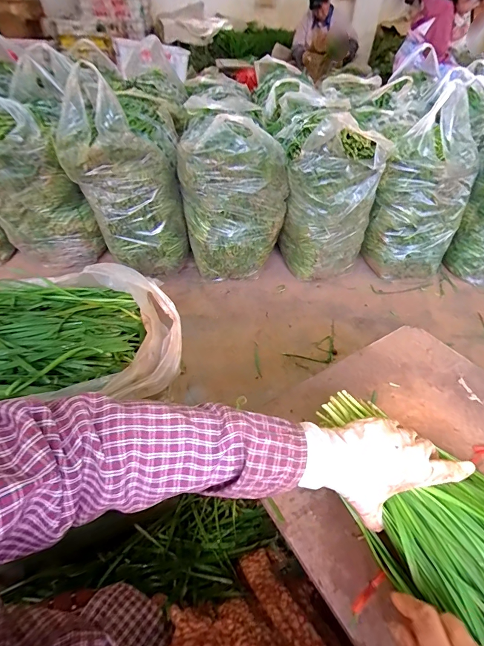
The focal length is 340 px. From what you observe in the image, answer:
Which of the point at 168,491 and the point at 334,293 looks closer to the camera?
the point at 168,491

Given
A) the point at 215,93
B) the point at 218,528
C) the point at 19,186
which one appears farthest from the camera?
the point at 215,93

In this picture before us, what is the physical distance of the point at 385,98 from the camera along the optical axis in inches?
54.94

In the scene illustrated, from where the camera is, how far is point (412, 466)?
33.0cm

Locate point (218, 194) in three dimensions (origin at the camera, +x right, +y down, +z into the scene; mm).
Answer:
(-76, -409, 1088)

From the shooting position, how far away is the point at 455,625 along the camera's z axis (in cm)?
26.3

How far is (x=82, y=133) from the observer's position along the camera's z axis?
0.964 m

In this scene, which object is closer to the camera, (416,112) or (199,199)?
(199,199)

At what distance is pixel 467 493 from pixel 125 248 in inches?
43.95

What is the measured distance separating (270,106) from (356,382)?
4.119 ft

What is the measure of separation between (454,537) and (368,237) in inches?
44.51

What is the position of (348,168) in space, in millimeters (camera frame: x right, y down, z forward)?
(322, -469, 1038)

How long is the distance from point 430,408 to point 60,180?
46.48 inches

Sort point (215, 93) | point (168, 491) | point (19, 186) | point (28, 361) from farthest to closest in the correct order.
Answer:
point (215, 93), point (19, 186), point (28, 361), point (168, 491)

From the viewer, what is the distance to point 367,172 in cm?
105.4

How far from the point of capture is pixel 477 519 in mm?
313

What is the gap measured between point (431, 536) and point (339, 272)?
1062 mm

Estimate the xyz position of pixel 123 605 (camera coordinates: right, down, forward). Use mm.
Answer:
(-159, 378, 458)

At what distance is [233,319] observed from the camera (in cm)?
114.0

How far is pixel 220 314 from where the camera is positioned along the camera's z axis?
114.6cm

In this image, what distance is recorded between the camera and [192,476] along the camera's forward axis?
0.986 feet

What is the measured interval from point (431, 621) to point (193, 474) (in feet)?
0.694

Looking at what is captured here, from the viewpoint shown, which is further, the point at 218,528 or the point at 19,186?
the point at 19,186
